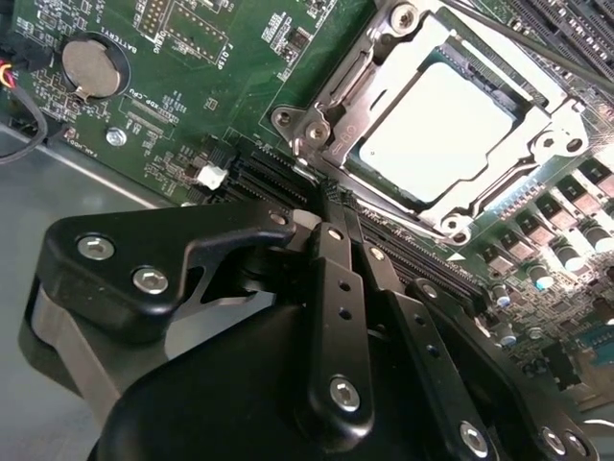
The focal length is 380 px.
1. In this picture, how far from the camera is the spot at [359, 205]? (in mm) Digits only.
163
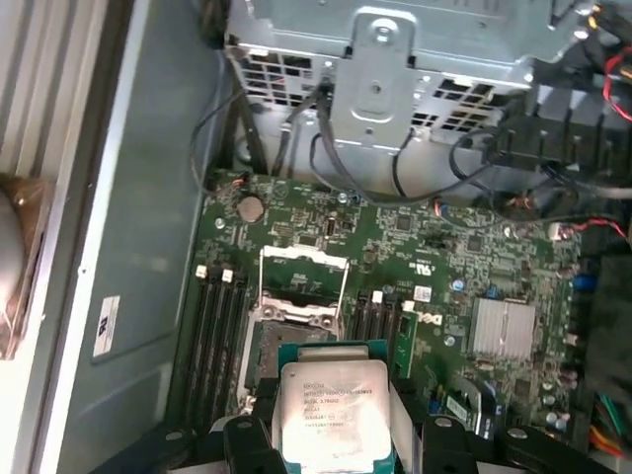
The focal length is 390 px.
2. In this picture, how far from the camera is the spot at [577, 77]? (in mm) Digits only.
235
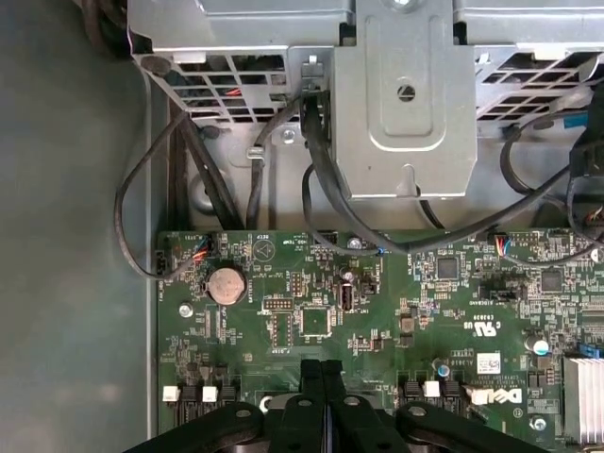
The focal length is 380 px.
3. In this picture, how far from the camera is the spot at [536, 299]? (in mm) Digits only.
207
